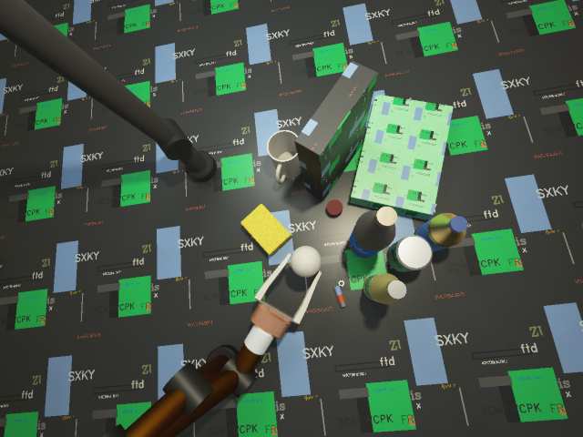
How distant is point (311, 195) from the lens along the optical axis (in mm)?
780

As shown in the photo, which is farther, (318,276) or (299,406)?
(299,406)

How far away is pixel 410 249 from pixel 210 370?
1.559ft

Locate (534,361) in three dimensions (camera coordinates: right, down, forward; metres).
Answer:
(0.528, 0.312, 0.635)

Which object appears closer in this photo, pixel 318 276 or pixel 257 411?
pixel 318 276

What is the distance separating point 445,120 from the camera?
72.0cm

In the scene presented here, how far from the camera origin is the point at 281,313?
2.056 ft

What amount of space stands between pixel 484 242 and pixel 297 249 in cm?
45.7

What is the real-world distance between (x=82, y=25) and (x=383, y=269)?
1281mm

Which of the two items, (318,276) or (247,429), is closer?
(318,276)

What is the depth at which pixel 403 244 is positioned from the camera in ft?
2.022

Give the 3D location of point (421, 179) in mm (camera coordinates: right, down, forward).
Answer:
(310, -92, 696)

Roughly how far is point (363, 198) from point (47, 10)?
1316 millimetres

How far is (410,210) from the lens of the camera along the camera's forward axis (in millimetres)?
689

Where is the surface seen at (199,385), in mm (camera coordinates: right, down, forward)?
(-160, 292, 510)

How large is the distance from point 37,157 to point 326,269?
3.151 ft

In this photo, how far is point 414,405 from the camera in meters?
0.645

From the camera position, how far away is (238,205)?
0.800 meters

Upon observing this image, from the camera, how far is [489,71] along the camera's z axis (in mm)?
793

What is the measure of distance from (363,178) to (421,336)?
0.392m

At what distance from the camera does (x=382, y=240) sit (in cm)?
52.3
